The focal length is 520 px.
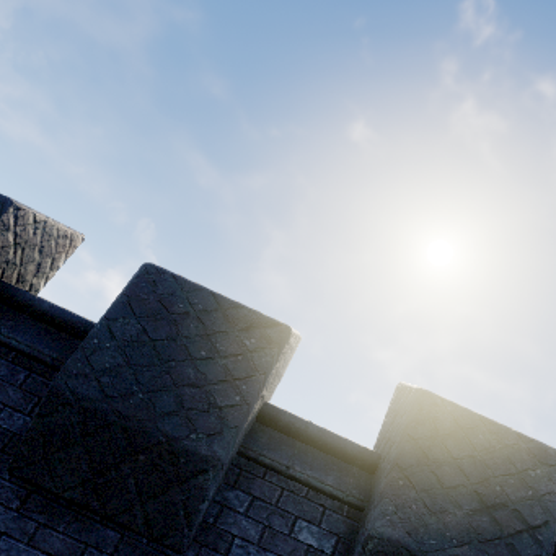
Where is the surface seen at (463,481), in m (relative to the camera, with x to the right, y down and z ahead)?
(1.43, 1.57, 3.77)

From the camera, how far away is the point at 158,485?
3771mm

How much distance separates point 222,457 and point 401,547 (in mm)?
1424

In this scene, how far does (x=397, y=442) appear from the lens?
396 centimetres

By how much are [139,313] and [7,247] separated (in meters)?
1.48

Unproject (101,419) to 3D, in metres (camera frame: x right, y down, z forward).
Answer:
(-1.21, 1.02, 3.90)

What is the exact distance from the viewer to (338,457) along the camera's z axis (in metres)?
4.37

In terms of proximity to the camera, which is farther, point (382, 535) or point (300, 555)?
point (300, 555)

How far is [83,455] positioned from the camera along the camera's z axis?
3860 millimetres

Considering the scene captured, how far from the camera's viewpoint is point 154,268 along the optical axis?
4496mm

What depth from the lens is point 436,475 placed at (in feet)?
12.4

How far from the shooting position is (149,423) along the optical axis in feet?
12.7

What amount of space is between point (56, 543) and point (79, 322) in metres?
1.75

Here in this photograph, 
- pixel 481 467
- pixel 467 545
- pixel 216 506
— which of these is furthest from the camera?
pixel 216 506

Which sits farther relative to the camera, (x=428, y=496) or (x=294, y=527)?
(x=294, y=527)

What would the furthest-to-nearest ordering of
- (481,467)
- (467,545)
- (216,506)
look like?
1. (216,506)
2. (481,467)
3. (467,545)

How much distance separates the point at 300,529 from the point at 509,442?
5.89ft

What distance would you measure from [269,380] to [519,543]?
2.25 metres

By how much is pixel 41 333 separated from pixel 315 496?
267cm

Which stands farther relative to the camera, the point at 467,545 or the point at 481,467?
the point at 481,467

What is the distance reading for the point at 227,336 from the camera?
4.23 meters

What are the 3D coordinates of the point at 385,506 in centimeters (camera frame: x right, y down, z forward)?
(80, 167, 366)

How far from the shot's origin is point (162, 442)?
3.83m
